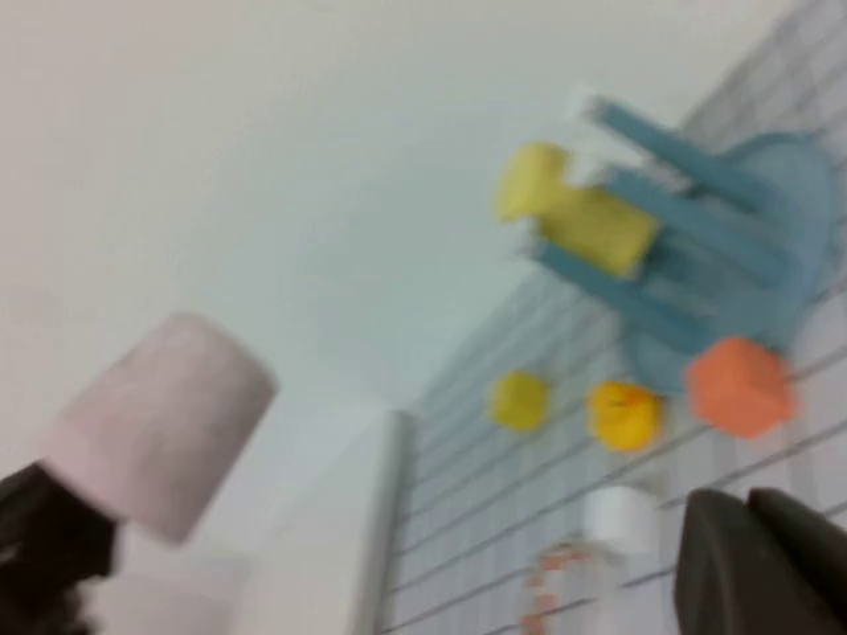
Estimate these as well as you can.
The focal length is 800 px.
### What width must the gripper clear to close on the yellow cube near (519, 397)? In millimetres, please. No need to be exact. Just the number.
45

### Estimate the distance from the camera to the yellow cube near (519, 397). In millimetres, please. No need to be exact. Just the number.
624

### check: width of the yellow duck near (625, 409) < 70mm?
yes

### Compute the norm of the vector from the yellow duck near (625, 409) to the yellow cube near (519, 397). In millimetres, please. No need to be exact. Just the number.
135

